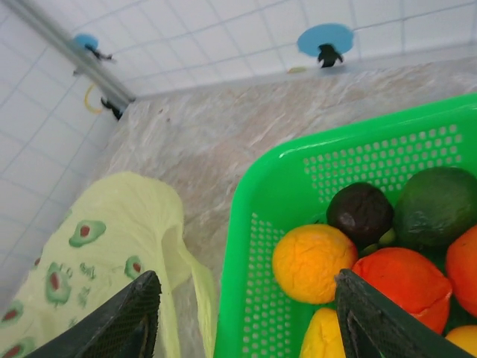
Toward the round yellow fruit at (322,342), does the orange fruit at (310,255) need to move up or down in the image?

down

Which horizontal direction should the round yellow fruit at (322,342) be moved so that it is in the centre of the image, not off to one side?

left

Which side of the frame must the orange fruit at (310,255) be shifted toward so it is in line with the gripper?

left

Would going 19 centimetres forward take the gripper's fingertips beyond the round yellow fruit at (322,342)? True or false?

true

